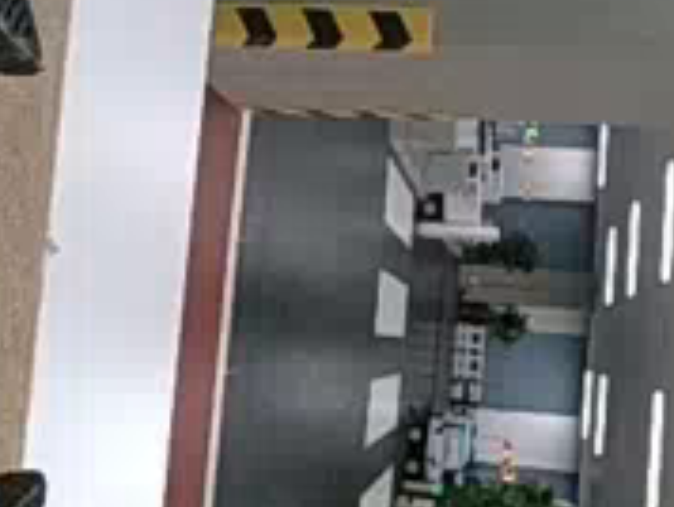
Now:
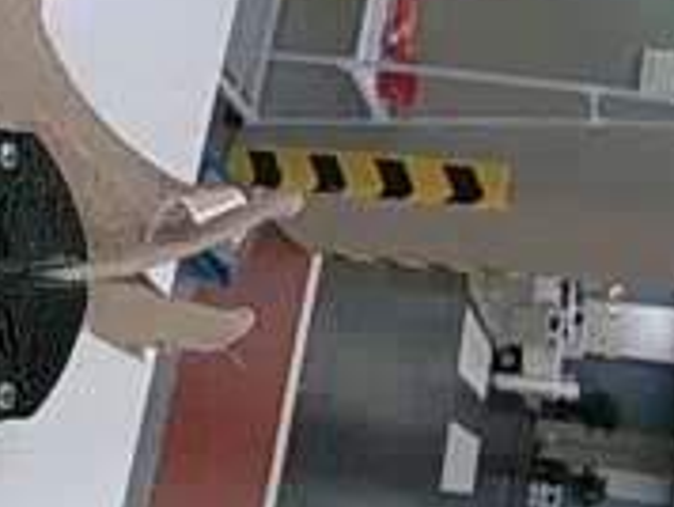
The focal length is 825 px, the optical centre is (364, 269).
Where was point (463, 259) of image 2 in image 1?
[391, 106]
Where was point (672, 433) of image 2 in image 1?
[586, 268]
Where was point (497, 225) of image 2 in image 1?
[424, 70]
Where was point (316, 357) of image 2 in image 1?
[252, 212]
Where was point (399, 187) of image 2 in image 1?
[328, 36]
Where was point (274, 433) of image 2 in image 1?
[220, 286]
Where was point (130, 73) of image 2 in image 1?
out of view
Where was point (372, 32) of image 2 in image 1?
out of view
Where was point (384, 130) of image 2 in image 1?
out of view
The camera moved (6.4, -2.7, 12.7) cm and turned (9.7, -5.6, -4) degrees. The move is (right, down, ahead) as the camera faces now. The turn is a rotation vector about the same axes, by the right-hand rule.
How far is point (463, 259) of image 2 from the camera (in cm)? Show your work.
In image 1: (391, 106)
Lens distortion: small
Corrected for the turn = (391, 106) rotated by (-9.7, 5.6, 4) degrees = (477, 252)
Shift in x = 477 - 463 = 14 px
Pixels from centre = 477 - 364 = 113 px
Depth = (focal length * move right - pixels from centre * move ahead) / shift = (825 * 6.4 - 113 * 12.7) / 14 = (5280 - 1435.1) / 14 = 3844.9 / 14 = 274.6 cm
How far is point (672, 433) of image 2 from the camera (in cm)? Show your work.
In image 1: (586, 268)
Lens distortion: small
Corrected for the turn = (586, 268) rotated by (-9.7, 5.6, 4) degrees = (674, 431)
Shift in x = 674 - 672 = 2 px, too small to triangulate
Depth ~ 1289.3 cm
